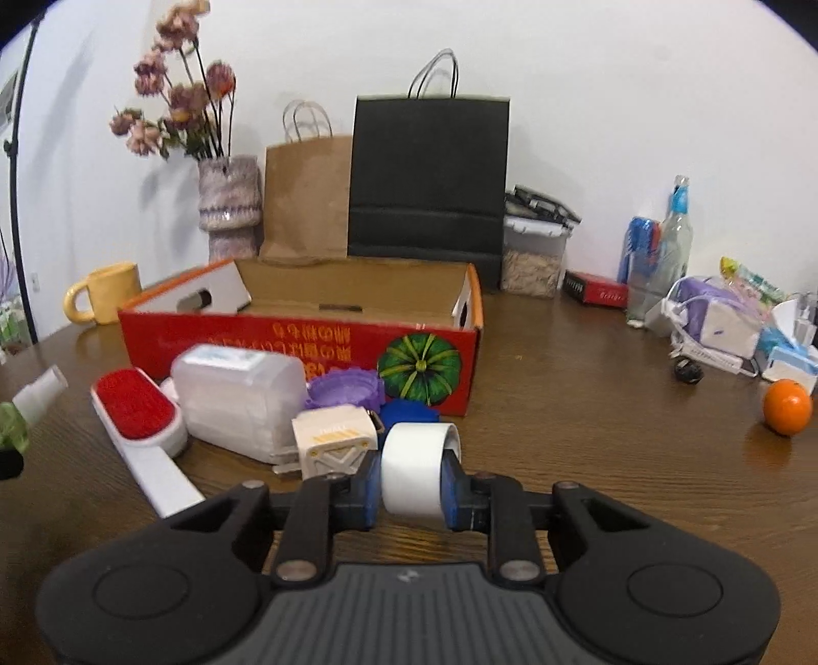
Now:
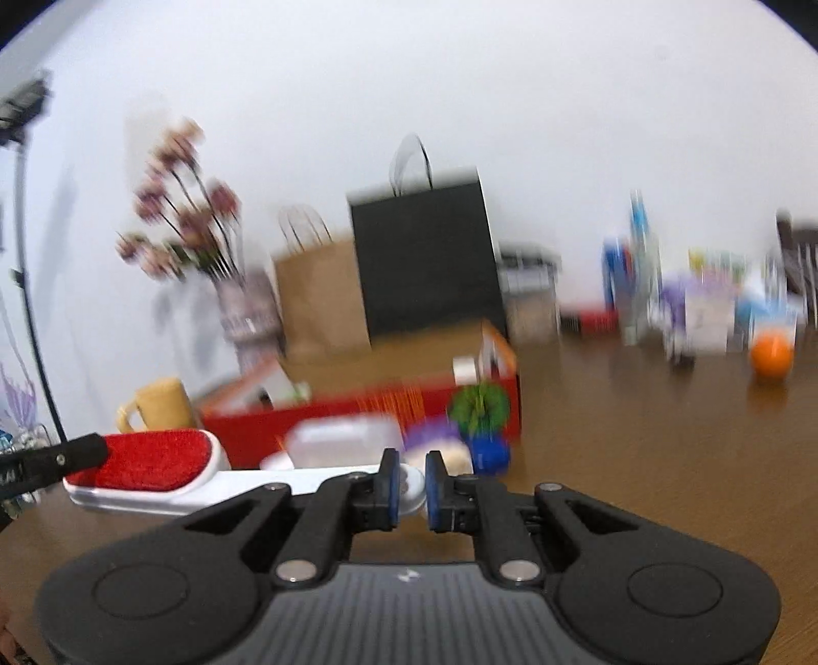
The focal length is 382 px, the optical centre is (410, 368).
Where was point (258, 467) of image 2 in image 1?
[168, 376]
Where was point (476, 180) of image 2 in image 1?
[505, 107]
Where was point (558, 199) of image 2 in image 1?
[594, 153]
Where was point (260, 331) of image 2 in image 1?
[236, 222]
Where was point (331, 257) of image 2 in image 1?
[327, 155]
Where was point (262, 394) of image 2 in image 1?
[204, 296]
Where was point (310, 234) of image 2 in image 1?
[311, 131]
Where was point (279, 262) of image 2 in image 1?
[271, 152]
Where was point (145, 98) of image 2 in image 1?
out of view
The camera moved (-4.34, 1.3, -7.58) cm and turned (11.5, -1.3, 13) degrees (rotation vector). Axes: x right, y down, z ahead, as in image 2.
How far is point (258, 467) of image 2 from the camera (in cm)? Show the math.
In image 1: (168, 376)
Lens distortion: too large to triangulate
Estimated depth ≈ 37.1 cm
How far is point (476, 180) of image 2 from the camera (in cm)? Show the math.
In image 1: (505, 107)
Lens distortion: too large to triangulate
Estimated depth ≈ 61.4 cm
